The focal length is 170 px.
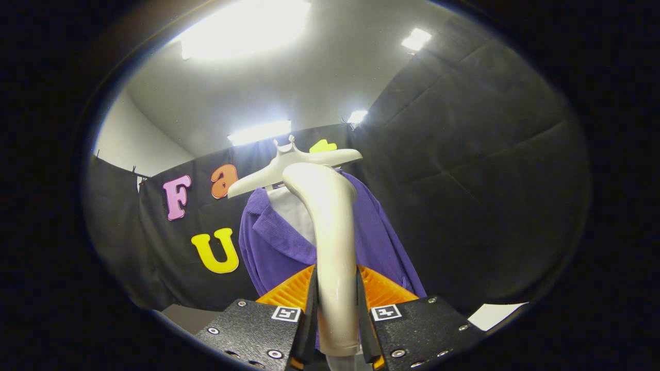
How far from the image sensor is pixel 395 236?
1.256ft

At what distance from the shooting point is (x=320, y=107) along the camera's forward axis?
8.161 feet

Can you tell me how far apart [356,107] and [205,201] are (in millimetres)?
2963

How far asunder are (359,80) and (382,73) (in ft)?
1.369

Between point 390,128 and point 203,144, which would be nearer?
point 390,128

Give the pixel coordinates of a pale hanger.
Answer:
(276, 167)

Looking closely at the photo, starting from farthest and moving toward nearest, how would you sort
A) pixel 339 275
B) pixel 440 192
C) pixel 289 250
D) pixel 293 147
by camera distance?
pixel 440 192
pixel 293 147
pixel 289 250
pixel 339 275

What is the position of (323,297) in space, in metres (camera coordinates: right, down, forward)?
(-0.008, 0.083, 0.095)

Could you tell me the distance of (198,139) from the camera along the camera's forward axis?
191.2 cm

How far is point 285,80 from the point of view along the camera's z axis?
1.613 m

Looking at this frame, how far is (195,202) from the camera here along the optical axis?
78.4 centimetres

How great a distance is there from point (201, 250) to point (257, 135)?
241.6 centimetres

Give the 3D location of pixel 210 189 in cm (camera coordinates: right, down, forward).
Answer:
(-77.4, -2.0, 84.9)

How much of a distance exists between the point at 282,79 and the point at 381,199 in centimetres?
198.4

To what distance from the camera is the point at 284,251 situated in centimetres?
31.9

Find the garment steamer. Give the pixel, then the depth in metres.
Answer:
(330, 232), 0.125 metres

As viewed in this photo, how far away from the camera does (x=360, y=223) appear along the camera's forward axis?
0.377 m

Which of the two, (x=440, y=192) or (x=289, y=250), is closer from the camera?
(x=289, y=250)

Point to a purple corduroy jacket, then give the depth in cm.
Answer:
(379, 232), 37.4 cm

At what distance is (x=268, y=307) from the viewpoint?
6.1 centimetres
